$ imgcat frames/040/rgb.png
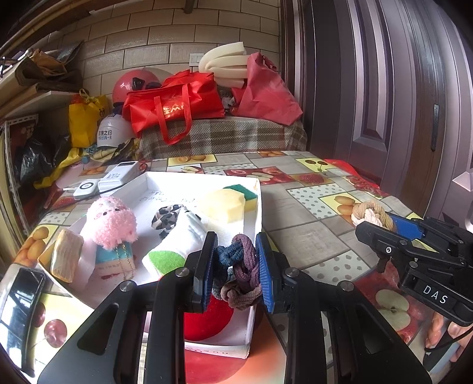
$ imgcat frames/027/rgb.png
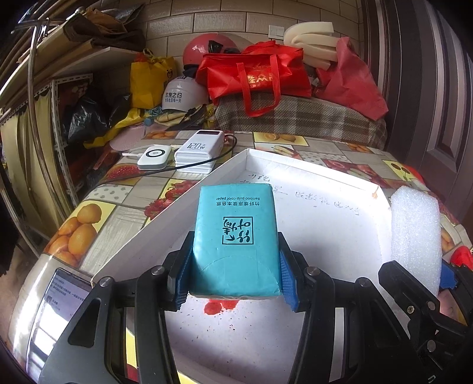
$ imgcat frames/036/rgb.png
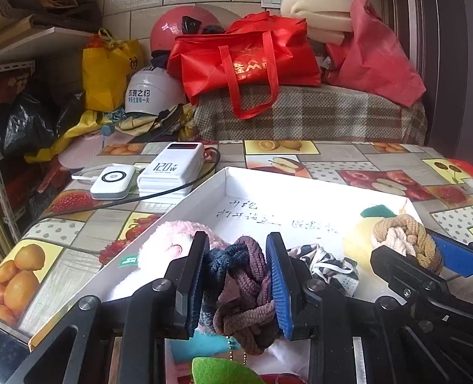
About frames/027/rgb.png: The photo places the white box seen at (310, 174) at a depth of 28.0 centimetres.
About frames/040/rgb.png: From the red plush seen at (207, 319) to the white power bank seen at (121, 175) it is 37.4 centimetres.
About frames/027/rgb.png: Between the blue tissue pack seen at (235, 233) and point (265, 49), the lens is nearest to the blue tissue pack seen at (235, 233).
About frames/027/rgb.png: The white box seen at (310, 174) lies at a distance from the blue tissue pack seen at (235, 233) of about 22.6 centimetres.
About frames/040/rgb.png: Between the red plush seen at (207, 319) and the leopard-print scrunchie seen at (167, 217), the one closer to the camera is the red plush.
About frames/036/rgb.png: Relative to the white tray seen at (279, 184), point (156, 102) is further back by 38.7 centimetres.
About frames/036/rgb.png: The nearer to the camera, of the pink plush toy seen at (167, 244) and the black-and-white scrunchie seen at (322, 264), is the pink plush toy.
